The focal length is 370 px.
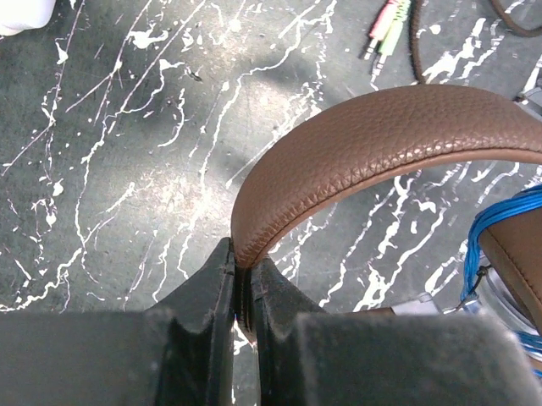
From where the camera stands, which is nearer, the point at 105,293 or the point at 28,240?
the point at 28,240

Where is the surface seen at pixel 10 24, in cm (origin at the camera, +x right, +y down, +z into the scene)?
(-11.6, -7.9, 15.5)

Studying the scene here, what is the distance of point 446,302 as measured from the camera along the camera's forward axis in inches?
13.96

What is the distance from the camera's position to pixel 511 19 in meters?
0.264

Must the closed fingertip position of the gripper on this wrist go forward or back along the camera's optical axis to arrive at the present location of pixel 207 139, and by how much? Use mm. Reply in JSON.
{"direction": "forward", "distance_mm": 94}

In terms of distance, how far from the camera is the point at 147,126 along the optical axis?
9.05 inches

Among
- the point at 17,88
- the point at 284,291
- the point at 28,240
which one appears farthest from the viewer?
the point at 28,240

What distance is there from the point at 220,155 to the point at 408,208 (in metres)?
0.160

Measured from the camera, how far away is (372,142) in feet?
0.316

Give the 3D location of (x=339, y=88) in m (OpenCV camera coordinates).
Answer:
(0.046, -0.078, 0.252)

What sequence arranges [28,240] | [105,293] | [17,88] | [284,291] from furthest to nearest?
[105,293] → [28,240] → [17,88] → [284,291]

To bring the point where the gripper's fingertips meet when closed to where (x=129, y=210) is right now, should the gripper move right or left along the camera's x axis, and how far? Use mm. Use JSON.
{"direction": "left", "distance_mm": 86}

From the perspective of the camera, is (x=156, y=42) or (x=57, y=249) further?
(x=57, y=249)

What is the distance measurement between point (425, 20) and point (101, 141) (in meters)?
0.227

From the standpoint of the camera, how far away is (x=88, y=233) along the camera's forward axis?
0.805 feet

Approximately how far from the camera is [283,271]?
297mm

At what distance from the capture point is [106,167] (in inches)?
9.16

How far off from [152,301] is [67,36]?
18.9 centimetres

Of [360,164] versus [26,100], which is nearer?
[360,164]

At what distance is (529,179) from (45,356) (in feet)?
1.246

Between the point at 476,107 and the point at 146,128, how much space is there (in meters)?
0.189

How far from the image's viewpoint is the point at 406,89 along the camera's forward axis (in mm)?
106

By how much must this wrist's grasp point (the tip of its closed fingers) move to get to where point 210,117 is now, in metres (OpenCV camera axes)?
(-0.028, -0.075, 0.089)

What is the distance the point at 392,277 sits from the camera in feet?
1.070

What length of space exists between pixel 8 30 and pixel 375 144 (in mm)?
171

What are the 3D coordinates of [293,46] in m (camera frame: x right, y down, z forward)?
(0.014, -0.099, 0.235)

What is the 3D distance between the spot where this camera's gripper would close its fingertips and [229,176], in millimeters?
115
